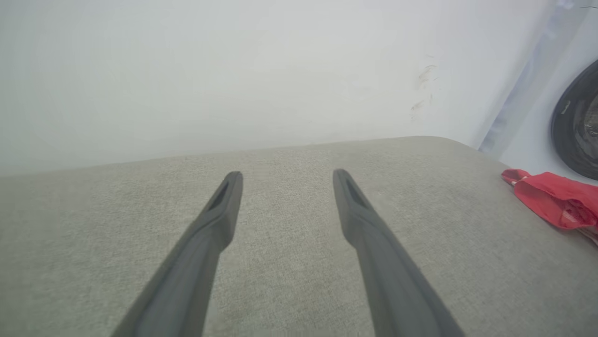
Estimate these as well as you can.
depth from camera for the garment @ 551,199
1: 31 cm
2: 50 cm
1
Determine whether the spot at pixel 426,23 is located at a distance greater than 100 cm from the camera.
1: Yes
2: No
2
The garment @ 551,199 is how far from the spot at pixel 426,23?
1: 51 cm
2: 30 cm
1
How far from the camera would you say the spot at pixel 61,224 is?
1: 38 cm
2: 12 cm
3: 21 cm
3
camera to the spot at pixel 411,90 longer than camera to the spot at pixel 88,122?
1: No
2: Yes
2
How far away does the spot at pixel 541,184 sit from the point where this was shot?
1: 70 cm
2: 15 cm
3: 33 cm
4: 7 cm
3
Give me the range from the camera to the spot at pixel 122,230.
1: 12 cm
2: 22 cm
2
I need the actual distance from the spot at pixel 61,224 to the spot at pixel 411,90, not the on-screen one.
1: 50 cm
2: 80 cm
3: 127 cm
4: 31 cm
2
